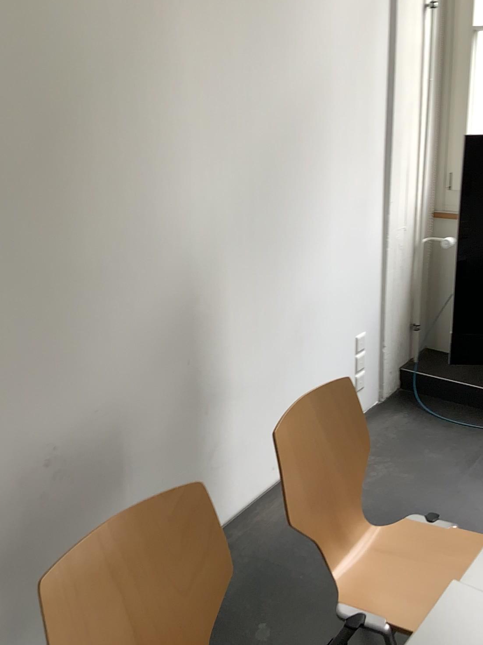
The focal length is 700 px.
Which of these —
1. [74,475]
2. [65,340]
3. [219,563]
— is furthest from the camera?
[74,475]

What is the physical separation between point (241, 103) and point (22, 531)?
4.86ft

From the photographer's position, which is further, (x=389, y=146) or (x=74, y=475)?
(x=389, y=146)

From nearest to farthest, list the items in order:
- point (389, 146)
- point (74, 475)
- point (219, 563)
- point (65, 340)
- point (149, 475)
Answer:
point (219, 563) → point (65, 340) → point (74, 475) → point (149, 475) → point (389, 146)

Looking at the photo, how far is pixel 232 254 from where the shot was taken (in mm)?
2447

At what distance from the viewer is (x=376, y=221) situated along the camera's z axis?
3.25m

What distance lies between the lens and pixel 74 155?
5.97 ft

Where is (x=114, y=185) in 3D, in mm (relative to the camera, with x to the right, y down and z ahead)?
(-358, -384, 1948)

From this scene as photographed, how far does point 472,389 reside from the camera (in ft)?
11.6

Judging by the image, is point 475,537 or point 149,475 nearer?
point 475,537

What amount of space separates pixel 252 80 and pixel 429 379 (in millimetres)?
2017

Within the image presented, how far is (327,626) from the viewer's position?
85.8 inches

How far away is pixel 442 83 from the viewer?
11.4 feet

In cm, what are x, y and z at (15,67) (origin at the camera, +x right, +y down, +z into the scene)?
(-54, -60, 163)

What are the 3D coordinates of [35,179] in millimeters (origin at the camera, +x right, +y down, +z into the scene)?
(-517, -359, 1736)

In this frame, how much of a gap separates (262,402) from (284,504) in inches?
42.0

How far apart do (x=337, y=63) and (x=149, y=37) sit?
3.41 ft

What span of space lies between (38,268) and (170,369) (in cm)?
65

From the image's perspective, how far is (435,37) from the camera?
337cm

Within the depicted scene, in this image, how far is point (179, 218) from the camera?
2.19m

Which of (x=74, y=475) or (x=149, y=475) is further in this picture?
(x=149, y=475)

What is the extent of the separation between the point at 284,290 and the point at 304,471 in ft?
3.70

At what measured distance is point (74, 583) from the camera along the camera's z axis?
127 cm
